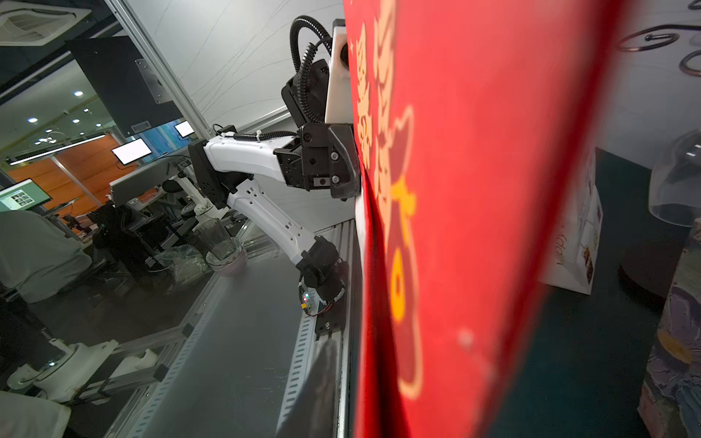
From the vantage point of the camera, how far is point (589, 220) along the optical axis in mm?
382

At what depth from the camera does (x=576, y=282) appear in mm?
413

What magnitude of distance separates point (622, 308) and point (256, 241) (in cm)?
105.2

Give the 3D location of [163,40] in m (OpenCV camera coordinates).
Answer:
(-0.502, -0.411, 0.627)

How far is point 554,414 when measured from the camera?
1.028ft

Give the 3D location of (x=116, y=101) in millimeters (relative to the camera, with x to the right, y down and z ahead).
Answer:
(-664, -285, 671)

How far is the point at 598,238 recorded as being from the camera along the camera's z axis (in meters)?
0.434

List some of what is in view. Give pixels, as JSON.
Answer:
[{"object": "red bag", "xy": [493, 189]}]

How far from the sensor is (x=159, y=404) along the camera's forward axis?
555 millimetres

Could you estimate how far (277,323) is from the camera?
614 millimetres

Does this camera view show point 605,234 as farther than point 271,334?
No

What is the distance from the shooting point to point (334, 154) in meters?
0.242

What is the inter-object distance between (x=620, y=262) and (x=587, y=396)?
0.753ft

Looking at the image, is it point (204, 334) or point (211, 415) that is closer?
point (211, 415)

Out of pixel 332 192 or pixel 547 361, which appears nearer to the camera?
pixel 332 192

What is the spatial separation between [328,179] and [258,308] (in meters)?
0.551

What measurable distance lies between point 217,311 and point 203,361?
0.516 feet

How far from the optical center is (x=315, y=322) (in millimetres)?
573
